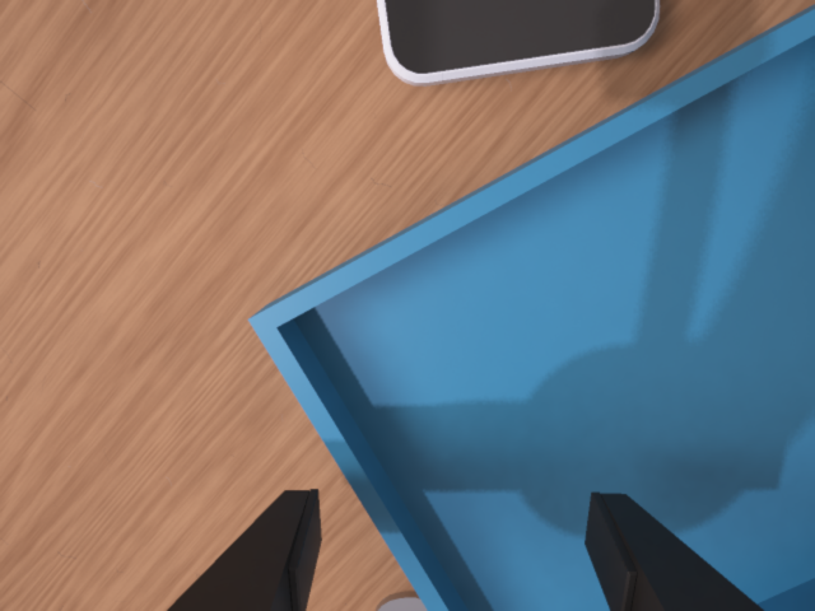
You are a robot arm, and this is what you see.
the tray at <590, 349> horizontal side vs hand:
right
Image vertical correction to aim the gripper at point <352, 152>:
up
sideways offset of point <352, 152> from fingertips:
left: 29 mm
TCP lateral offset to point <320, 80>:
left: 38 mm
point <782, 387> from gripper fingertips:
112 mm
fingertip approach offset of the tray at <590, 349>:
34 mm
